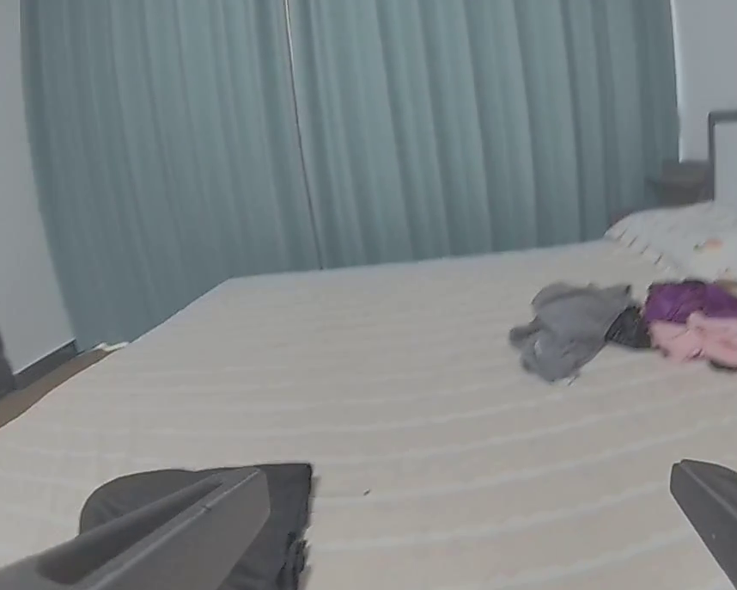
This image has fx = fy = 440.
**Question:** Can you tell if pixel x=556, y=462 is more than 110 cm away from the camera? Reply YES or NO.
**Answer:** NO

**Question:** Which is more close to camera, pixel x=424, y=177 or pixel x=332, y=315? Tell me briefly.
**Answer:** Closer: pixel x=332, y=315

**Question:** Depth of pixel x=452, y=178 from the viewer? Tell me briefly.
**Answer:** 184 cm or so.

**Question:** Which is farther out, pixel x=534, y=428 or pixel x=65, y=262? Answer in a sentence.
**Answer:** Pixel x=65, y=262 lies farther out.

**Question:** what depth is pixel x=593, y=255 at
Tell me briefly.
**Answer:** Close to 136 cm.

